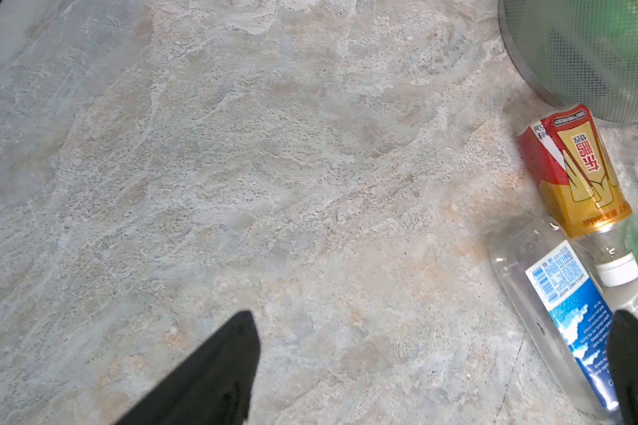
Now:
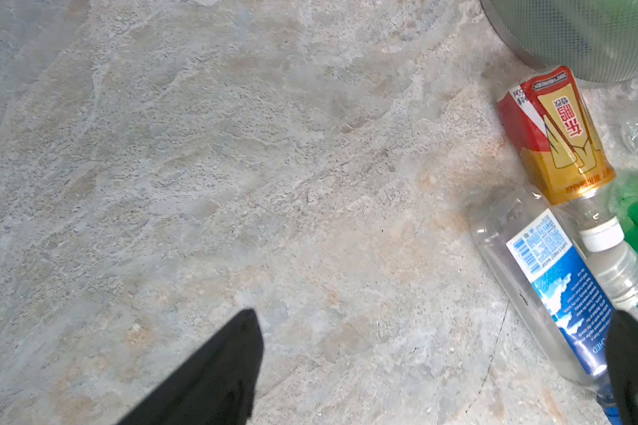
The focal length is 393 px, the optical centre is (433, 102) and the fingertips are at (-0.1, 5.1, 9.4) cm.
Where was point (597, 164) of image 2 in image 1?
[614, 200]
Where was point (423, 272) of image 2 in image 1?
[443, 296]
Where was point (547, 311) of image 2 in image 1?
[563, 341]
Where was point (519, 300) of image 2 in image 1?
[536, 329]
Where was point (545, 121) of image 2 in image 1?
[564, 156]
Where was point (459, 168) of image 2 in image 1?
[480, 197]
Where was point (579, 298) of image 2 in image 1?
[595, 329]
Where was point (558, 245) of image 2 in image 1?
[575, 276]
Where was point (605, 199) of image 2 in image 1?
[621, 235]
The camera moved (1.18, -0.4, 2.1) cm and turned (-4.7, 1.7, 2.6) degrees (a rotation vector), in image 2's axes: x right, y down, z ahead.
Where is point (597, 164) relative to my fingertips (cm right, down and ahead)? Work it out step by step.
Match in image 1: (614, 200)
Lens distortion: small
Corrected for the turn = (614, 200) rotated by (4.7, -1.7, -2.6) degrees = (601, 158)
Shift in y = 158 - 164 = -6 px, too small to triangulate
Depth ≈ 28.9 cm
Right of the camera ≈ 12.1 cm
Down from the camera ≈ 4.3 cm
From the fingertips = (right, down, depth) - fingertips = (12.1, 4.3, 28.9) - (-0.1, 5.1, 9.4) = (12.2, -0.8, 19.5) cm
Between the fingers? no
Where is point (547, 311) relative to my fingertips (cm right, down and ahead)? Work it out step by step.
Match in image 1: (563, 341)
Lens distortion: small, but non-square pixels can throw off triangulation
Depth ≈ 25.6 cm
Right of the camera ≈ 7.5 cm
Down from the camera ≈ 12.8 cm
From the fingertips = (right, down, depth) - fingertips = (7.5, 12.8, 25.6) - (-0.1, 5.1, 9.4) = (7.6, 7.7, 16.2) cm
Between the fingers? no
